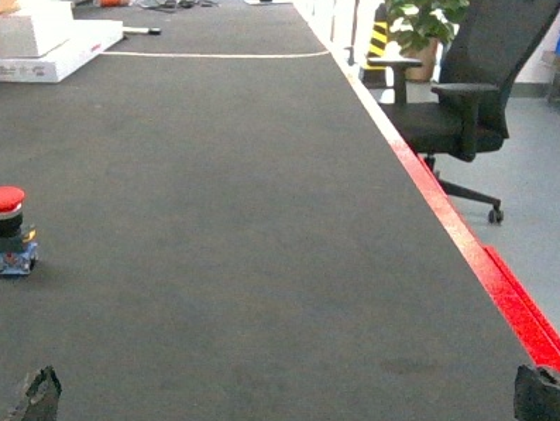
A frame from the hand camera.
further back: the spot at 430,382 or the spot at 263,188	the spot at 263,188
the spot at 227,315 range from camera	18.8 inches
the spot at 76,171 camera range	29.8 inches
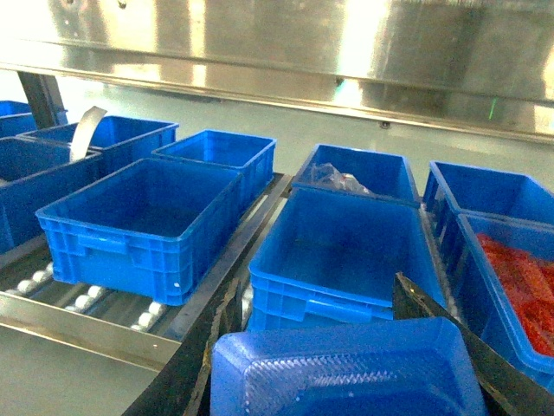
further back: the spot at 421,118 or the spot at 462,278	the spot at 462,278
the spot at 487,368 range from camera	2.4 inches
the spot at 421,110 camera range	12.0 inches
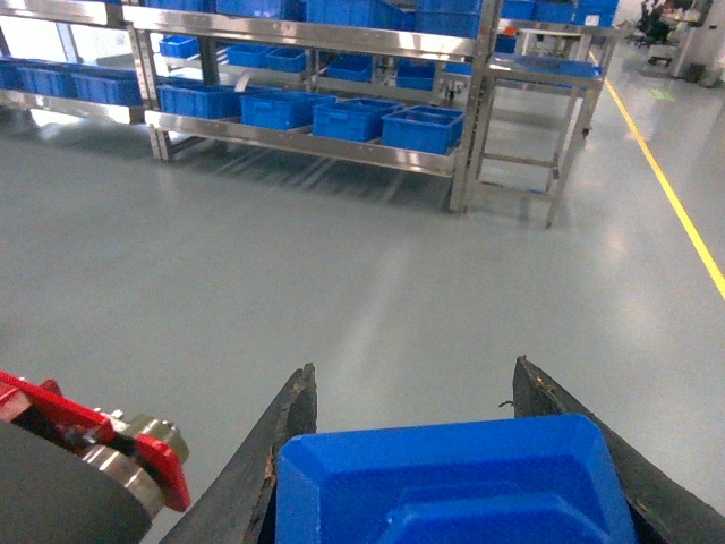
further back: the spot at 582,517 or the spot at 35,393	the spot at 35,393
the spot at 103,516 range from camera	14.1 inches
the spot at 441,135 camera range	91.8 inches
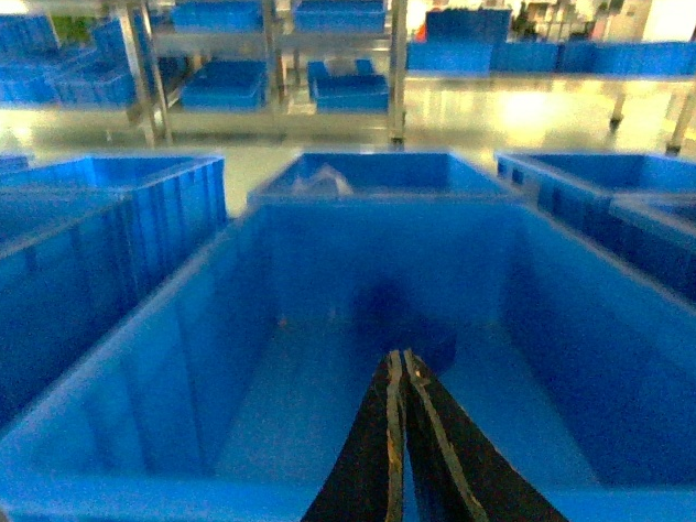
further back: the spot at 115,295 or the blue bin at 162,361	the spot at 115,295
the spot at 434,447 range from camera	2.9 inches
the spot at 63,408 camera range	7.1 inches
